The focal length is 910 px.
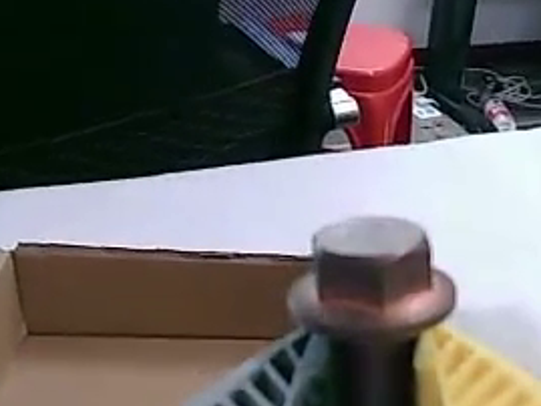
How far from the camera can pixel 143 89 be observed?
2.588 ft

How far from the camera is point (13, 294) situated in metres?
0.367

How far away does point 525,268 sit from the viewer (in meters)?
0.443

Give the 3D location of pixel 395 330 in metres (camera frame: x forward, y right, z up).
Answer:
(0.108, 0.015, -0.015)

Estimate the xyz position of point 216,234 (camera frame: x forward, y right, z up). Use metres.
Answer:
(0.461, -0.027, -0.015)

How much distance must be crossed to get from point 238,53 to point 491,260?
411 millimetres

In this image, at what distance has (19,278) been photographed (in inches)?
14.53

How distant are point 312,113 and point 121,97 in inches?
7.31

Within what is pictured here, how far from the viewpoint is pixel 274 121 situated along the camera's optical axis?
870 millimetres

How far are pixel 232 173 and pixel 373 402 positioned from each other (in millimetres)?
406

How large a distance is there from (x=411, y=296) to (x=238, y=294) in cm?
26.7

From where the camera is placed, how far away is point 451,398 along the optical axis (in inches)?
4.00

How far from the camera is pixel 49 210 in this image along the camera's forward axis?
478mm

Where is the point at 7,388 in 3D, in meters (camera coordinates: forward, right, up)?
(0.360, -0.096, -0.069)

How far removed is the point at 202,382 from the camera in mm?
363

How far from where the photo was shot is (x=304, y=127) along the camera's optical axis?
2.893 feet

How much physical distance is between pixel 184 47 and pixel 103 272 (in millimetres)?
433
